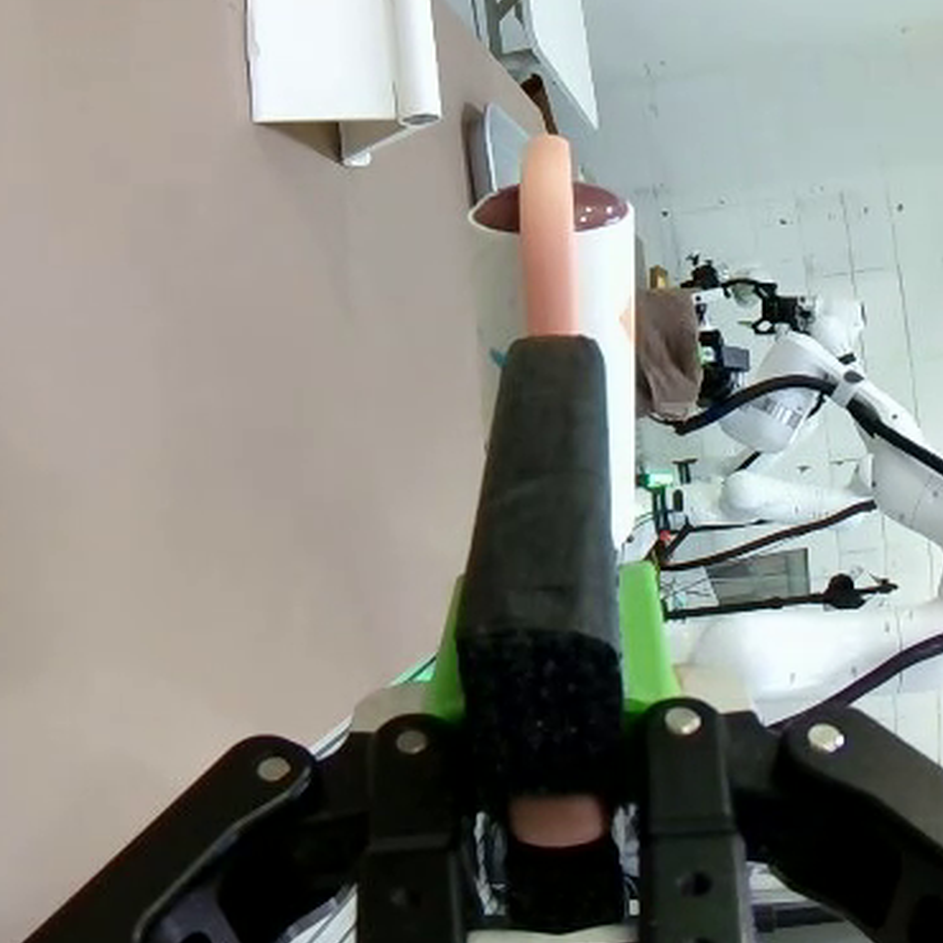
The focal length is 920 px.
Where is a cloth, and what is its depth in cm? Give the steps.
Position in the image: (666, 314)
Endpoints: (667, 289), (670, 413)
Span in the image = sqrt((670 - 667)**2 + (413 - 289)**2) = 124 px
Actual span ~ 14.3 cm
Distance from the camera = focal length * actual span / span in the image = 920 * 14.3 / 124 = 106.1 cm
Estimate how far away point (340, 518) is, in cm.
55.1
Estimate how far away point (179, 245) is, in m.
0.41
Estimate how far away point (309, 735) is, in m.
0.47
